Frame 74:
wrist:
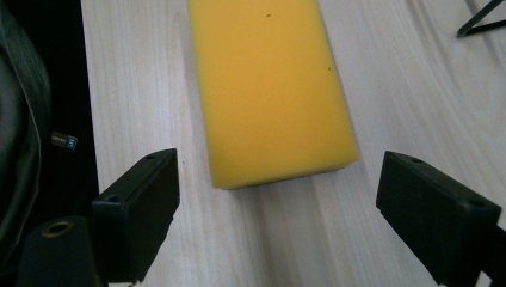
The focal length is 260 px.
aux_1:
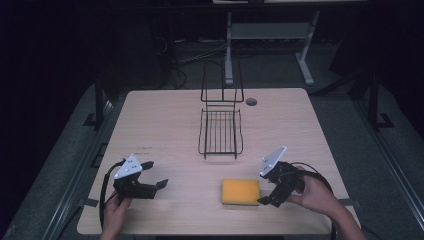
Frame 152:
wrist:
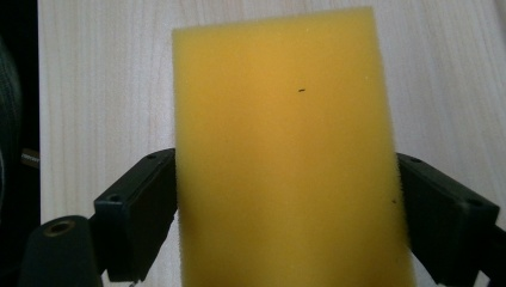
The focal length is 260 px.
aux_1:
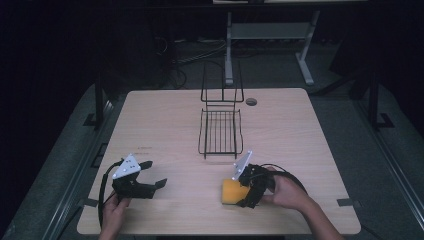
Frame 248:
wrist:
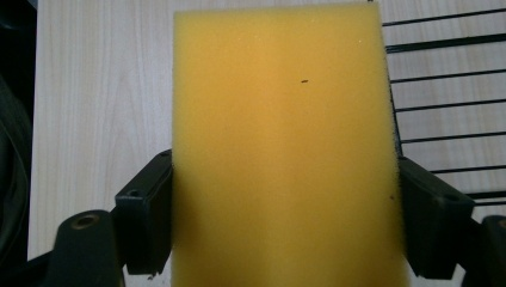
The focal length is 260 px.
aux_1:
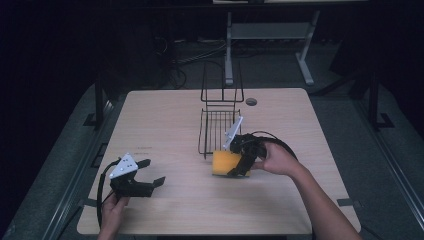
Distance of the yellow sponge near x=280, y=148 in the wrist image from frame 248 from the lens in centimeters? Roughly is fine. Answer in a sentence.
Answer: The yellow sponge near x=280, y=148 in the wrist image from frame 248 has a depth from the camera of 8 centimetres.
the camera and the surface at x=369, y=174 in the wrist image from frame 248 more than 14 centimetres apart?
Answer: No.
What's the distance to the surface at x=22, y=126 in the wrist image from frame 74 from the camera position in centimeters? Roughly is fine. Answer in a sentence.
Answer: The surface at x=22, y=126 in the wrist image from frame 74 has a depth from the camera of 25 centimetres.
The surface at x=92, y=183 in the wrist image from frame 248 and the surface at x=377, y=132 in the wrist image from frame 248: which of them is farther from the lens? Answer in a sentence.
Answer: When the surface at x=92, y=183 in the wrist image from frame 248 and the surface at x=377, y=132 in the wrist image from frame 248 are compared by camera distance, the farther is the surface at x=92, y=183 in the wrist image from frame 248.
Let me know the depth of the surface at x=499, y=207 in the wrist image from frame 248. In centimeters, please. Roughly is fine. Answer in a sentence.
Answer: Measured from the camera, the surface at x=499, y=207 in the wrist image from frame 248 is 16 centimetres away.
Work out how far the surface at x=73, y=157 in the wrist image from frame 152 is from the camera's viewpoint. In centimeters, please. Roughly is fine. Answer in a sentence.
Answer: The distance between the lens and the surface at x=73, y=157 in the wrist image from frame 152 is 12 centimetres.
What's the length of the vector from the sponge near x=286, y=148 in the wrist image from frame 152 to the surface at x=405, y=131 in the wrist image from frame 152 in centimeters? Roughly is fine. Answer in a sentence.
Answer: The direct distance between the sponge near x=286, y=148 in the wrist image from frame 152 and the surface at x=405, y=131 in the wrist image from frame 152 works out to 7 centimetres.
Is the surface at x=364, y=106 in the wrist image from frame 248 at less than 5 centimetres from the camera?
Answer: No.
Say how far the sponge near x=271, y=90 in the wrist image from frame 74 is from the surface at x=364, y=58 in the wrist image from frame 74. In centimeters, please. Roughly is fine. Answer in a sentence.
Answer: The real-world distance between the sponge near x=271, y=90 in the wrist image from frame 74 and the surface at x=364, y=58 in the wrist image from frame 74 is approximately 8 centimetres.
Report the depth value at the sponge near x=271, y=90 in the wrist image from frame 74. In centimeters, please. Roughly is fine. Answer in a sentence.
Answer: The distance between the lens and the sponge near x=271, y=90 in the wrist image from frame 74 is 13 centimetres.
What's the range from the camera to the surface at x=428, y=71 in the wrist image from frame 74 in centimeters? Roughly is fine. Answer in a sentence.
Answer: The estimated depth of the surface at x=428, y=71 in the wrist image from frame 74 from the camera is 16 centimetres.
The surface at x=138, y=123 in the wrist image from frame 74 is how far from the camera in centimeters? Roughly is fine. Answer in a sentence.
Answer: The camera sees the surface at x=138, y=123 in the wrist image from frame 74 at a depth of 17 centimetres.
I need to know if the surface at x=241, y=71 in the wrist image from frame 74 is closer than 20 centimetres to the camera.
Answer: Yes.
